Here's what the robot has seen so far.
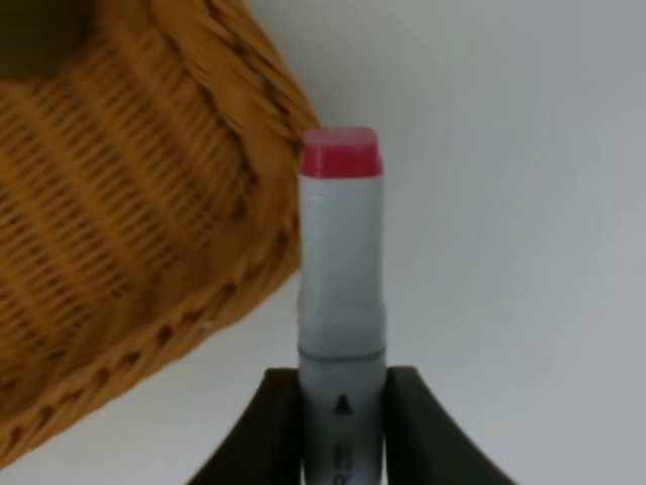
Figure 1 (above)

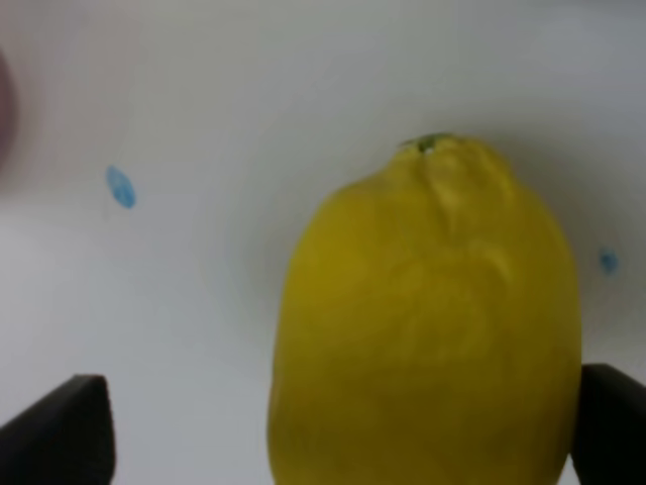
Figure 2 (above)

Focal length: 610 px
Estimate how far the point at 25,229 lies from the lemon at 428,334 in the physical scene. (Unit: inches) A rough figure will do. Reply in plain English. Somewhere around 5 inches.
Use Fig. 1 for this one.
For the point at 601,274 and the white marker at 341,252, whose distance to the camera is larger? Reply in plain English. It's the point at 601,274.
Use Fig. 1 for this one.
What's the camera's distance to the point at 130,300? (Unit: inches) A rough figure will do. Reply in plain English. 10 inches from the camera.
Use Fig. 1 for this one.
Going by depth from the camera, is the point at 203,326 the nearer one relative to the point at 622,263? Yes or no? yes
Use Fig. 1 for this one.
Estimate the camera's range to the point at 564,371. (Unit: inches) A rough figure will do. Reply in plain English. Around 9 inches.
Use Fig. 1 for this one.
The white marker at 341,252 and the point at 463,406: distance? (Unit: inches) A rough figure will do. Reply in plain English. roughly 7 inches
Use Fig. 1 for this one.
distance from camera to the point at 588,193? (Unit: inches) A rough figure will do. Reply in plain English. Somewhere near 9 inches.
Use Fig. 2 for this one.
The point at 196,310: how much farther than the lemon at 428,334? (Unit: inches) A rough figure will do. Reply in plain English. The gap is 3 inches.
